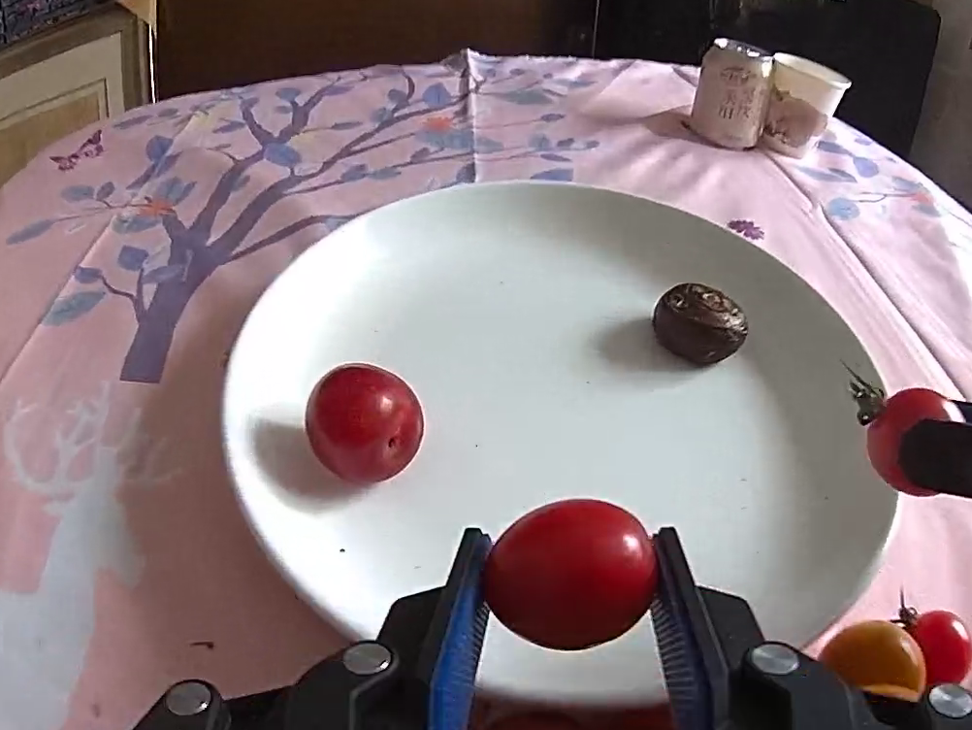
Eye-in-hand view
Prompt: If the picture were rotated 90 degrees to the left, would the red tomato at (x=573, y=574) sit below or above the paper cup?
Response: below

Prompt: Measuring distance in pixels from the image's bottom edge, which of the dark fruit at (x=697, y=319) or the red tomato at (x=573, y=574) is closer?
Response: the red tomato

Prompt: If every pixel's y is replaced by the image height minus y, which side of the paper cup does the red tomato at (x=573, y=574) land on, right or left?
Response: left

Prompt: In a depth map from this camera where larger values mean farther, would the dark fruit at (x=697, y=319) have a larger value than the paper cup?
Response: no

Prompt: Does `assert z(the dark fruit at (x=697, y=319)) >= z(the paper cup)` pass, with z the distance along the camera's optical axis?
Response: no

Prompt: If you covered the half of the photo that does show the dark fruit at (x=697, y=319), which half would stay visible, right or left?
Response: left

